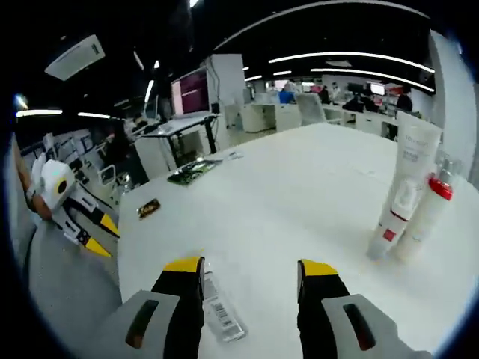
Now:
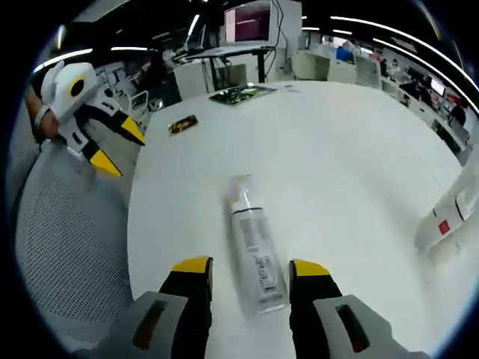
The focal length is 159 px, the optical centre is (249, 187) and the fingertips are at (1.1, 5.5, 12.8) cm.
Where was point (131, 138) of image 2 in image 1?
[109, 231]
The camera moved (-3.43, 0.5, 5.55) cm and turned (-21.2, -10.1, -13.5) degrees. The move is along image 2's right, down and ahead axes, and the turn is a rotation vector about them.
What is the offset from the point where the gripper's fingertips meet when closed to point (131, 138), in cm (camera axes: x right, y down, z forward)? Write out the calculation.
Same point in image 1: (109, 231)
Lens distortion: too large to triangulate
Depth by eye ≈ 16.4 cm
Right of the camera ≈ -16.1 cm
Down from the camera ≈ -6.7 cm
Offset = (right, down, depth) − fingertips = (-16.1, -6.7, 16.4) − (1.1, 5.5, 12.8) = (-17.2, -12.2, 3.6) cm
Would the fingertips close on that exact spot? no
